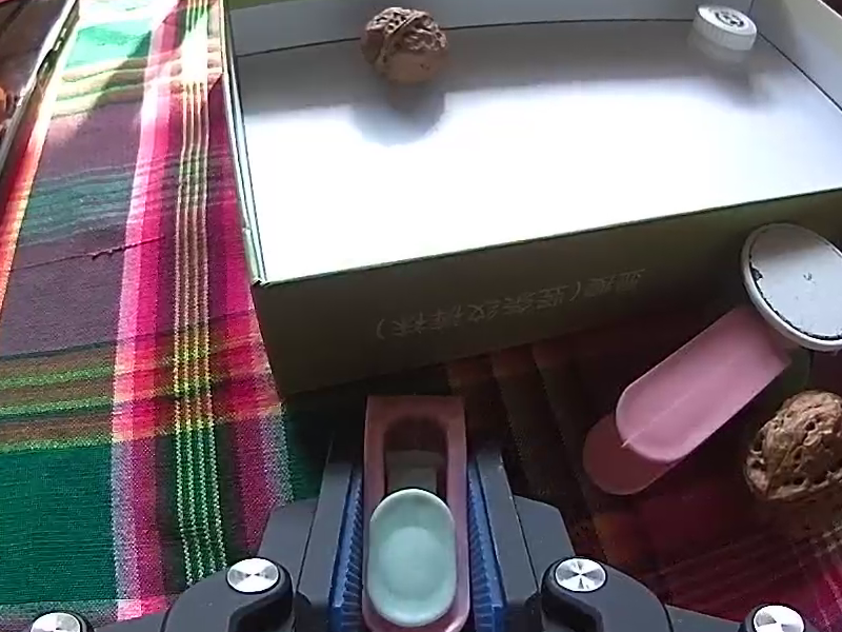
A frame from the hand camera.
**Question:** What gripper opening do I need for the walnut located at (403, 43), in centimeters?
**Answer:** 2.7 centimeters.

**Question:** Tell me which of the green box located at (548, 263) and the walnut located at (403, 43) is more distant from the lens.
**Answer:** The walnut.

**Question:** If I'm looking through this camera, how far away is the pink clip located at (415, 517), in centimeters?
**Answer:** 10.1 centimeters.

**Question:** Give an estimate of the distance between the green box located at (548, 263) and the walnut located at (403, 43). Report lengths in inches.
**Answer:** 4.1 inches.

